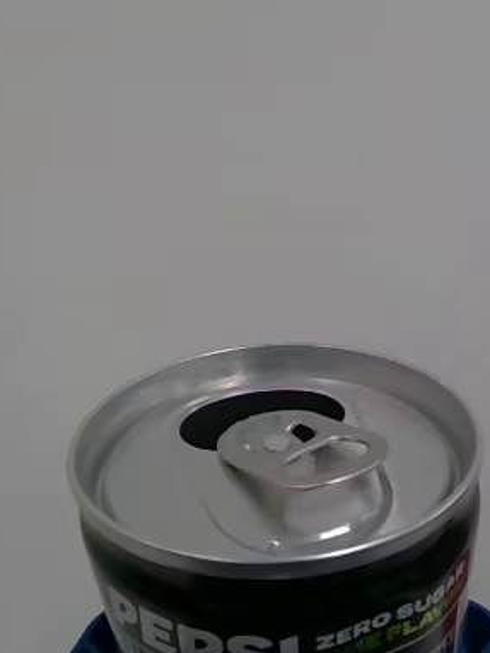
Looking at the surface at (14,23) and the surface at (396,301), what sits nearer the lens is the surface at (14,23).
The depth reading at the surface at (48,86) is twenty-seven centimetres.
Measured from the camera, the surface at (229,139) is twenty-eight centimetres away.
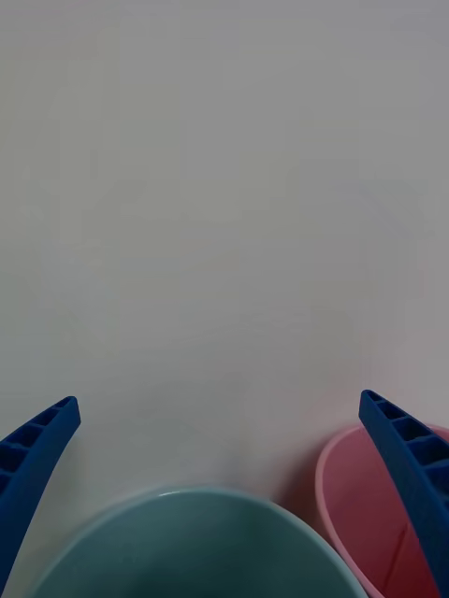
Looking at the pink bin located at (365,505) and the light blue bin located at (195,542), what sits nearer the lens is the light blue bin.
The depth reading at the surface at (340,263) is twenty-four centimetres.
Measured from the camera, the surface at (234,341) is twenty-one centimetres away.
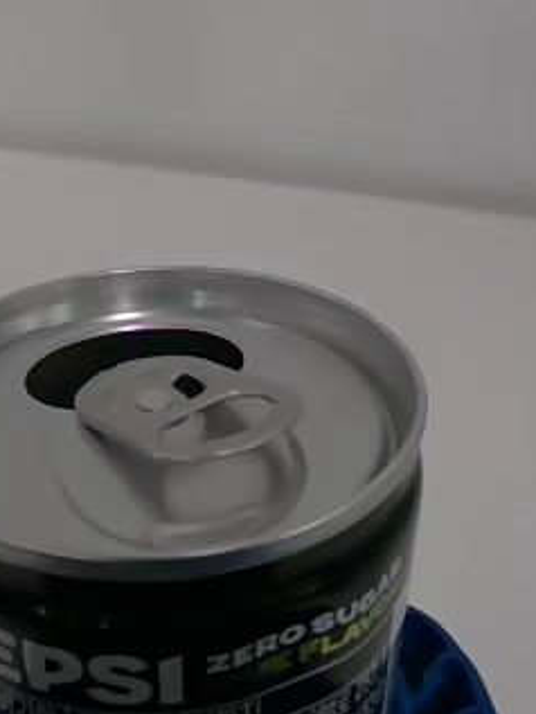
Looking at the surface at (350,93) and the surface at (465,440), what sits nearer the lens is the surface at (465,440).
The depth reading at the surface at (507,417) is twenty-six centimetres.
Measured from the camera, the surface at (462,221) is thirty-two centimetres away.
